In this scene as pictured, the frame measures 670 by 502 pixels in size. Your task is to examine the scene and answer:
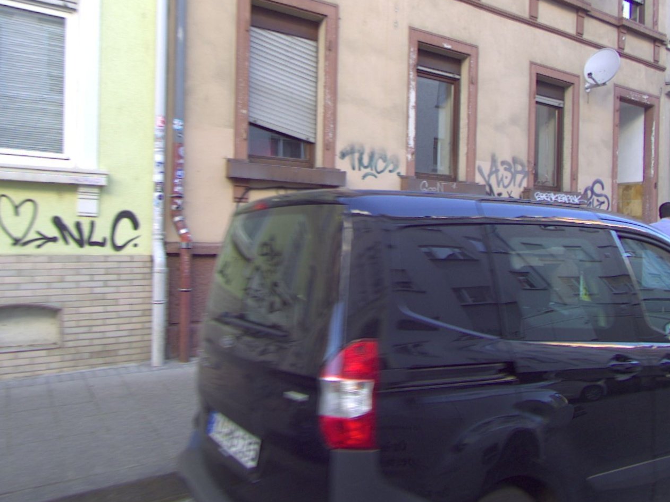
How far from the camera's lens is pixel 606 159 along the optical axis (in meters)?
9.79

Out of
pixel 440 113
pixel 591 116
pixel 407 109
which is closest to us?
pixel 407 109

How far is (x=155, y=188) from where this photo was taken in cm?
521

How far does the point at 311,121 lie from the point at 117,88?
2.36m

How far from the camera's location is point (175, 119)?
5244 mm

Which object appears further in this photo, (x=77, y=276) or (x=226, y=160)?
(x=226, y=160)

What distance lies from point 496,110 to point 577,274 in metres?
6.24

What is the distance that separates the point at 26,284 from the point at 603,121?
31.4ft

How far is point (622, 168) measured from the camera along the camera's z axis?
1099cm

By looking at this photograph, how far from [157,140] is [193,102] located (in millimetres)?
614

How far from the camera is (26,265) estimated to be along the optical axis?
4624mm

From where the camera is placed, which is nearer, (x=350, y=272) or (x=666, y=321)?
(x=350, y=272)

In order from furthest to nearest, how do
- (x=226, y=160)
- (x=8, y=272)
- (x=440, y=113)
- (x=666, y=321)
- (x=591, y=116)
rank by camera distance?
(x=591, y=116)
(x=440, y=113)
(x=226, y=160)
(x=8, y=272)
(x=666, y=321)

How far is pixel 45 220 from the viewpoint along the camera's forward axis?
15.7ft

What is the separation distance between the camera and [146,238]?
5.29 meters

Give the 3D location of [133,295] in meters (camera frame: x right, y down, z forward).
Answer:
(-2.01, 0.42, 5.15)

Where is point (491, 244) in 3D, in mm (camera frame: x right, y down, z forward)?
(613, -27, 2100)

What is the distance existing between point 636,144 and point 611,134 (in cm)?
133

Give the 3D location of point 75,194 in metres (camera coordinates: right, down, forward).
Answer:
(-2.47, -0.51, 4.85)

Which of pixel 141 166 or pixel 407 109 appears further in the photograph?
pixel 407 109

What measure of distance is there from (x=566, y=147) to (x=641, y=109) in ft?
9.23

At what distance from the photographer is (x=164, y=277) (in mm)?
5363

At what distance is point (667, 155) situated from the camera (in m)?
11.0
